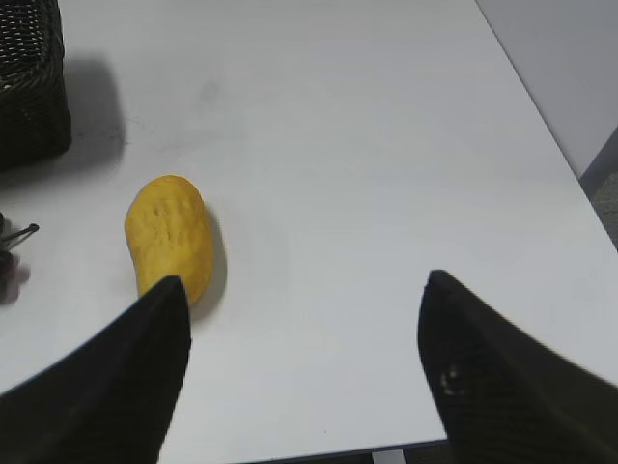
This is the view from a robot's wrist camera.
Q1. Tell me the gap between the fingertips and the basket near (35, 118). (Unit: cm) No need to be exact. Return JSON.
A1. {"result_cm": 38}

